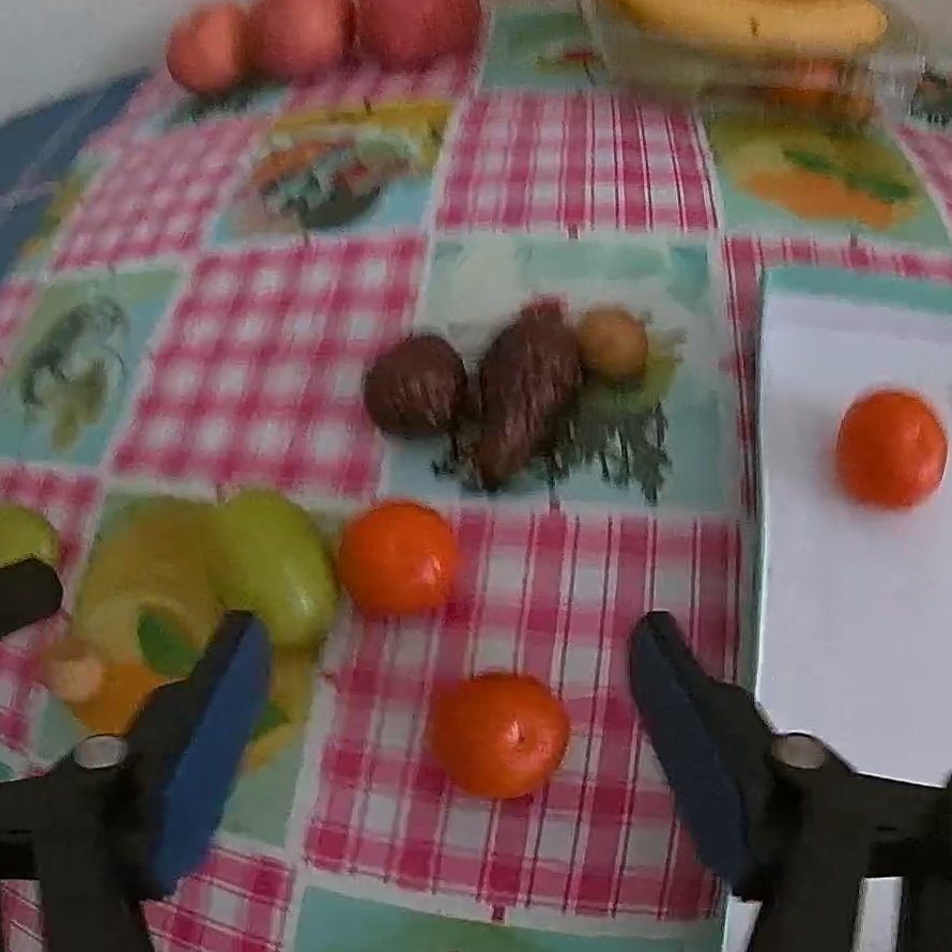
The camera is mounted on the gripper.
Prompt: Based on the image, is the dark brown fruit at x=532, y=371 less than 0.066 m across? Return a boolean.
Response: True

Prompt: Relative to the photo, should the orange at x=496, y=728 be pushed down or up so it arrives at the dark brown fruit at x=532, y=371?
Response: Up

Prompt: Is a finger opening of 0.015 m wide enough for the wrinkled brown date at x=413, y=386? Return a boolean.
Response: False

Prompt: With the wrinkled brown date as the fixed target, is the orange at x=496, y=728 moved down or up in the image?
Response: Up

